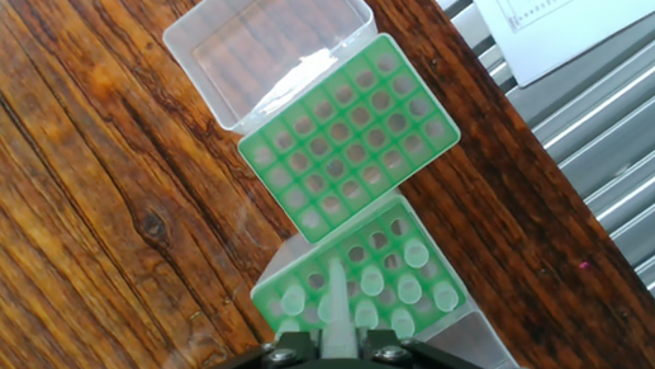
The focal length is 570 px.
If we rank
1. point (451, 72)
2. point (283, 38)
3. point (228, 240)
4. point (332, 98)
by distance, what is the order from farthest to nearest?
1. point (228, 240)
2. point (451, 72)
3. point (283, 38)
4. point (332, 98)

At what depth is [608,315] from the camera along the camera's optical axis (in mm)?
510

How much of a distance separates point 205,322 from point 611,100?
1.351 feet

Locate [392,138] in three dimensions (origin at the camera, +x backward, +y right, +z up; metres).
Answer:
(-0.368, 0.042, 0.029)

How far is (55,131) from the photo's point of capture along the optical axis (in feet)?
1.71

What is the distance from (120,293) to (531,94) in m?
0.41

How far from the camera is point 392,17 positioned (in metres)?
0.49

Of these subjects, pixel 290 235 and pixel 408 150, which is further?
pixel 290 235

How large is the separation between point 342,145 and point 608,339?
0.33 metres

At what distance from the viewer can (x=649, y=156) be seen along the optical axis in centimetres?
49.2

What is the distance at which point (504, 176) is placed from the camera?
1.640 feet

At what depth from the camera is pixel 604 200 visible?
1.636ft

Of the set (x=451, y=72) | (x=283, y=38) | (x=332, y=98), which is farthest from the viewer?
(x=451, y=72)

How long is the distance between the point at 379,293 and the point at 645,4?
1.105 ft

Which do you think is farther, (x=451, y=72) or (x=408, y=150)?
(x=451, y=72)

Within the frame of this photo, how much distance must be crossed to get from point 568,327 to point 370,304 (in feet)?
0.79

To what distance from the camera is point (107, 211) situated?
0.53 meters

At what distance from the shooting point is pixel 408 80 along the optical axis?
0.36 m

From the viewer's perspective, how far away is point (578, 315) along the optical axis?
51.1cm

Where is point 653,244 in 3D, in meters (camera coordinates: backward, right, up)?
(-0.501, 0.289, -0.053)

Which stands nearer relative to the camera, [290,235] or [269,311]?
[269,311]

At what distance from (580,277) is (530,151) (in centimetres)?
12.3

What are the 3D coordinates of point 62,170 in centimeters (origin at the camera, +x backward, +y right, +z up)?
(-52.5, -23.7, 1.3)
